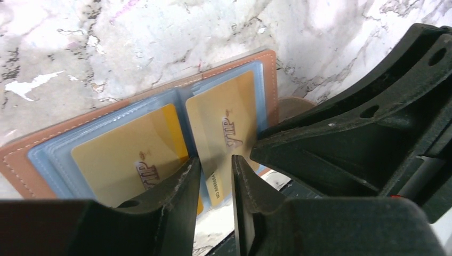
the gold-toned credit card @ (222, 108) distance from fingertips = 1.3 inches
